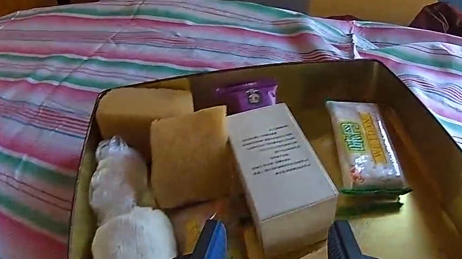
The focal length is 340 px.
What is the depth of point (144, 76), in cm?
37.3
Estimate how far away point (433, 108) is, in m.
0.362
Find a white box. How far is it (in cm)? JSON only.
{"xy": [284, 174], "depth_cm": 20.9}
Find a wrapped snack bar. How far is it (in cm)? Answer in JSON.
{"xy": [366, 149], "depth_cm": 26.4}
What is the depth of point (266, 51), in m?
0.422
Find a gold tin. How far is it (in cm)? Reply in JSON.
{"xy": [443, 168], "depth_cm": 25.9}
